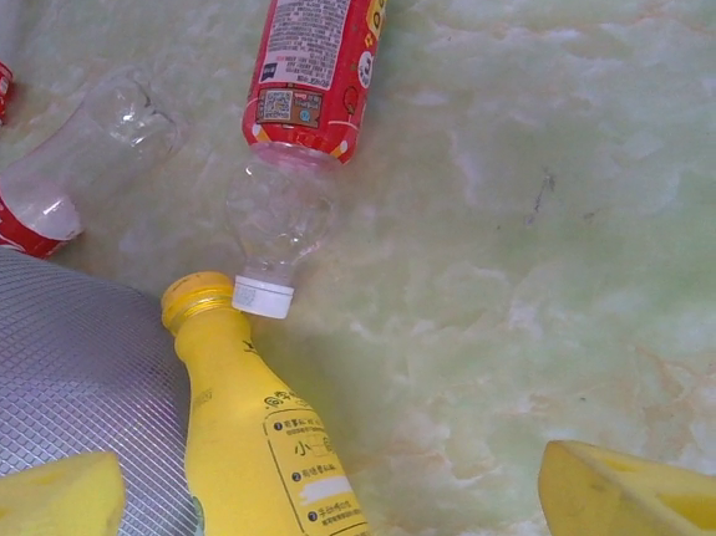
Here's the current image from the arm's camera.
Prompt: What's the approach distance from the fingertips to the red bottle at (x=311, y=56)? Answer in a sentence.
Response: The red bottle at (x=311, y=56) lies ahead of the gripper tips, along the gripper axis, by 18.5 centimeters.

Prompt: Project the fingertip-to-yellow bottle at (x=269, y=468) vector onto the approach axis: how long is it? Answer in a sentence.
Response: The approach-axis offset between the TCP and the yellow bottle at (x=269, y=468) is 7.4 centimeters.

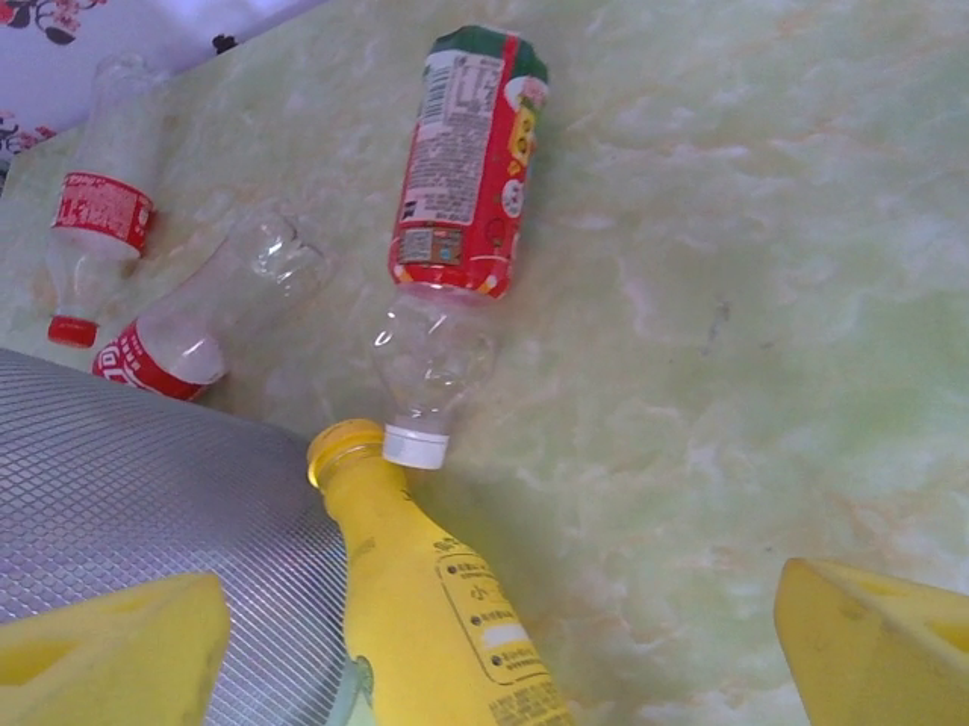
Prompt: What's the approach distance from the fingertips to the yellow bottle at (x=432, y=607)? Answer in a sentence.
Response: The yellow bottle at (x=432, y=607) lies ahead of the gripper tips, along the gripper axis, by 9.3 centimeters.

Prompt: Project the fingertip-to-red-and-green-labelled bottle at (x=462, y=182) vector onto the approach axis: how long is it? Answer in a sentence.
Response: The approach-axis offset between the TCP and the red-and-green-labelled bottle at (x=462, y=182) is 20.9 centimeters.

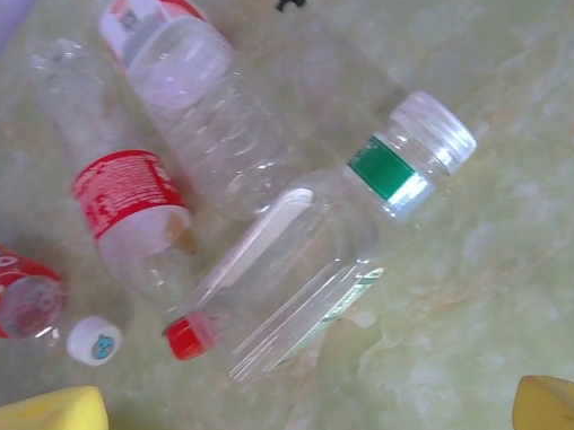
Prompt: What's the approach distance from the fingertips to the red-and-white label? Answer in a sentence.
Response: The red-and-white label lies ahead of the gripper tips, along the gripper axis, by 21.9 centimeters.

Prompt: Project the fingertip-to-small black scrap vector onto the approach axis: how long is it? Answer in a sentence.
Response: The approach-axis offset between the TCP and the small black scrap is 25.1 centimeters.

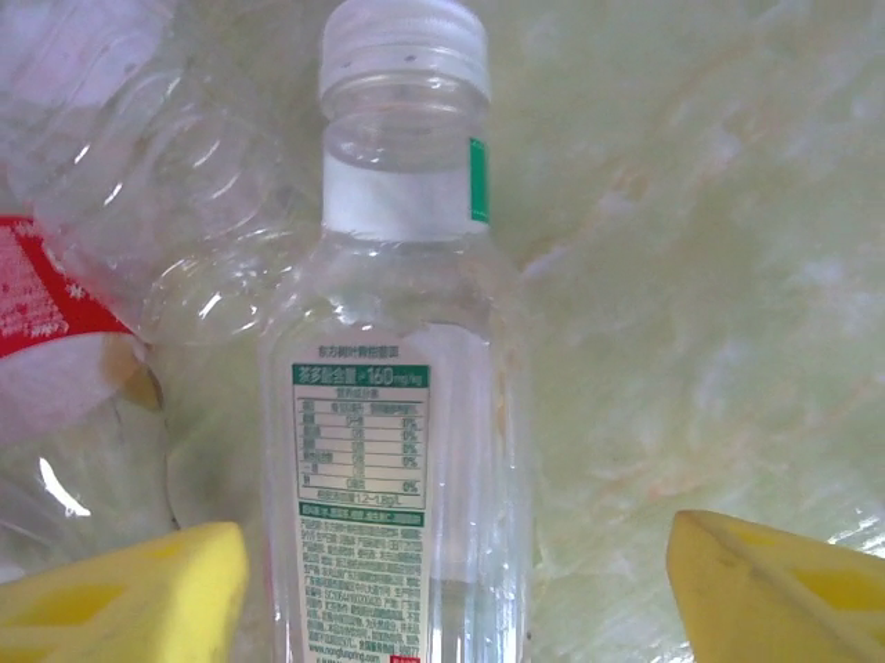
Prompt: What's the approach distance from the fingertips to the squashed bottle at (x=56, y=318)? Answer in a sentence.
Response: The squashed bottle at (x=56, y=318) lies ahead of the gripper tips, along the gripper axis, by 7.0 centimeters.

